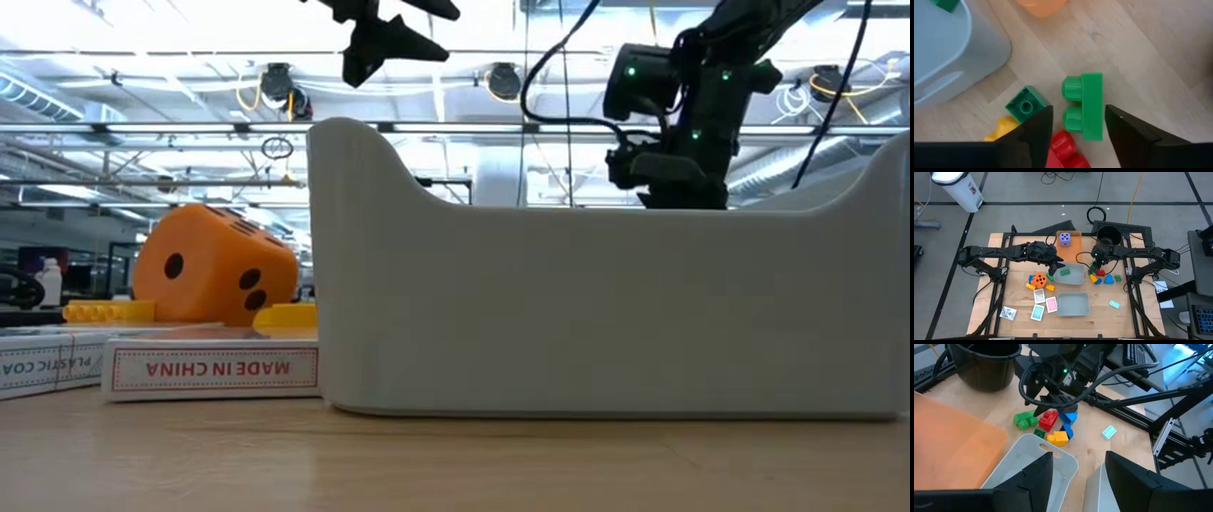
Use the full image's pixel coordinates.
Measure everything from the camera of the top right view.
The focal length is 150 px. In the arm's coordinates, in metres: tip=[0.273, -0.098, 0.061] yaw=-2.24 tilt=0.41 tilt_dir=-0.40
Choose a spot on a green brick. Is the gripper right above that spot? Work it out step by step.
Green brick: pixel (1084, 112)
Spot straight below the gripper: (1079, 105)
Error right in the image ≈ 0.005 m
Error up in the image ≈ -0.005 m
Image right, in the arm's axes = (cos(yaw), sin(yaw)) = (cos(-2.24), sin(-2.24)) = (-0.620, -0.784)
Image up, in the arm's axes = (-sin(yaw), cos(yaw)) = (0.784, -0.620)
Move = error right · image right + error up · image up = 0.005 · (-0.620, -0.784) + (-0.005) · (0.784, -0.620) = (-0.007, -0.001) m
Target = tip + move = (0.273, -0.098) + (-0.007, -0.001) = (0.266, -0.099) m
Distance to move = √((-0.007)² + (-0.001)²) = 0.007 m
Lined up (within 0.02 m)? 0.007 < 0.02, so yes
